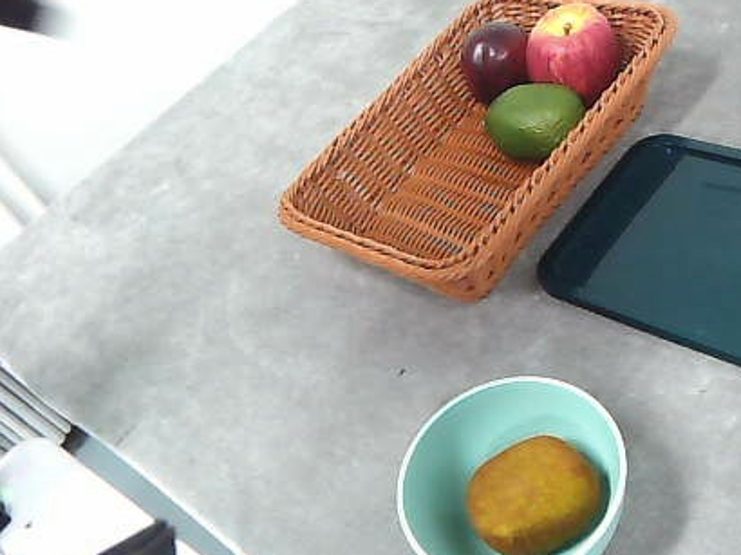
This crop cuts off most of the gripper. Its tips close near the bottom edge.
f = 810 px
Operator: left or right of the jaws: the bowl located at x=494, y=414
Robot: right
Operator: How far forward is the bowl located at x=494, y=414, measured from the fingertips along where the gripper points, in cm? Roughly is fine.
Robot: 31 centimeters
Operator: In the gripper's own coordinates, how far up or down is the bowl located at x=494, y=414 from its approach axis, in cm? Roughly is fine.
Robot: down 13 centimeters
